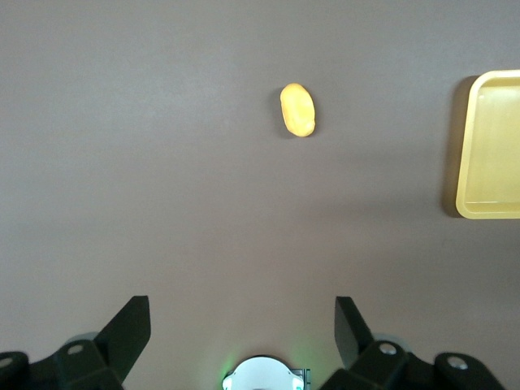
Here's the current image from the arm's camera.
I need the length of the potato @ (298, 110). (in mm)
91 millimeters
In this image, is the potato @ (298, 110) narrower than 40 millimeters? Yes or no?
no
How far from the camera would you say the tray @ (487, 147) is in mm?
574 millimeters
